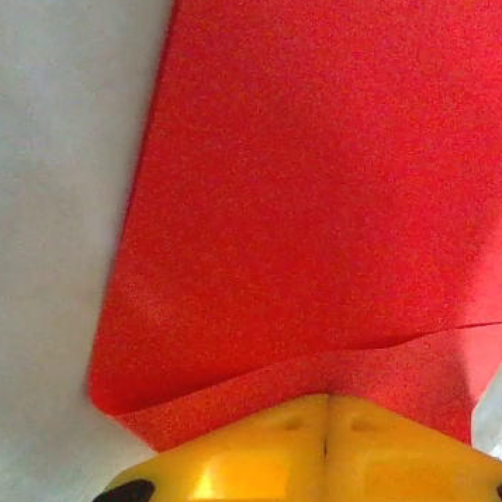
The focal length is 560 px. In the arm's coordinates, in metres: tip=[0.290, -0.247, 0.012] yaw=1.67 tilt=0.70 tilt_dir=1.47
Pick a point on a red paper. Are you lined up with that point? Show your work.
Red paper: at (415, 69)
Where the gripper would land if it went straight down: (319, 417)
Gap right in the picture ≈ 0.016 m
Gap up in the picture ≈ 0.058 m
Picture right, in the arm's axes = (cos(yaw), sin(yaw)) = (cos(1.67), sin(1.67)) = (-0.099, 0.995)
Picture up, in the arm's axes = (-sin(yaw), cos(yaw)) = (-0.995, -0.099)
Move = gap right · picture right + gap up · picture up = 0.016 · (-0.099, 0.995) + 0.058 · (-0.995, -0.099) = (-0.059, 0.010) m
Goal = tip + move = (0.290, -0.247) + (-0.059, 0.010) = (0.231, -0.237) m
Distance to move = √((-0.059)² + 0.010²) = 0.060 m
Lined up (within 0.02 m)? 0.060 ≥ 0.02, so no
